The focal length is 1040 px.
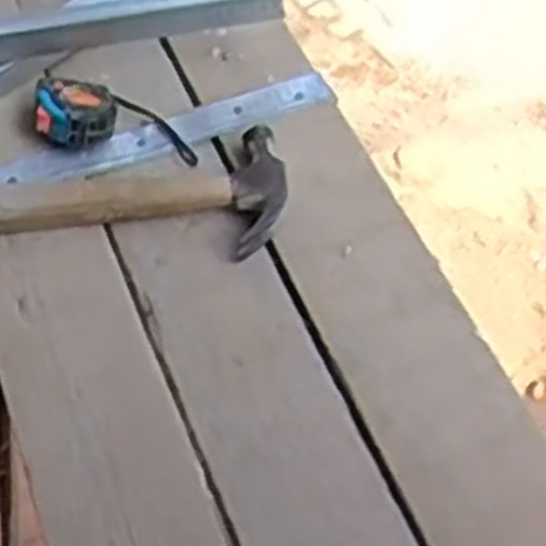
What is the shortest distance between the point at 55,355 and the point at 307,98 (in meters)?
0.329

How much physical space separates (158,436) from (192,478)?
0.038 meters

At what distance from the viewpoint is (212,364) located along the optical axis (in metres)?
0.790

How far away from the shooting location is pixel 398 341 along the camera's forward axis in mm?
791

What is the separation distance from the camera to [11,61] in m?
0.904

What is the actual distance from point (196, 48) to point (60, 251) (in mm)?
258

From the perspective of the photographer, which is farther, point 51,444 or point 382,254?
point 382,254

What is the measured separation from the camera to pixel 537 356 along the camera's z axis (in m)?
2.765

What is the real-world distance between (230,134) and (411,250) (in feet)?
0.611

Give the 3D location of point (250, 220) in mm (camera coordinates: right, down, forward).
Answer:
(-19, -43, 839)

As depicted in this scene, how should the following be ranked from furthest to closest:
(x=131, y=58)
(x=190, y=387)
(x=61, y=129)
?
(x=131, y=58)
(x=61, y=129)
(x=190, y=387)

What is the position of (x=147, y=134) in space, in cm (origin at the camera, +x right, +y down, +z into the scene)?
(-11.0, -12.2, 90.2)

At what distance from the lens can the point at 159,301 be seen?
810mm

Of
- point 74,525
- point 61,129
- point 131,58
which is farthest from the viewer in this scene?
point 131,58

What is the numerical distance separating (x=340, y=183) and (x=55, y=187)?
235 mm

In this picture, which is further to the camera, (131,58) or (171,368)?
(131,58)

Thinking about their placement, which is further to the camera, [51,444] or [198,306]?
[198,306]

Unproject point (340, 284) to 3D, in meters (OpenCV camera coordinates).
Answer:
(0.051, 0.008, 0.818)

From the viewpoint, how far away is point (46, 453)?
2.393 feet

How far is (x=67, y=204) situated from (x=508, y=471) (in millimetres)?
381

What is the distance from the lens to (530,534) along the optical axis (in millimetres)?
707

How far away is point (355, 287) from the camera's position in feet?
2.676

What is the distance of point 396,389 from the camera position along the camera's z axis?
774 mm
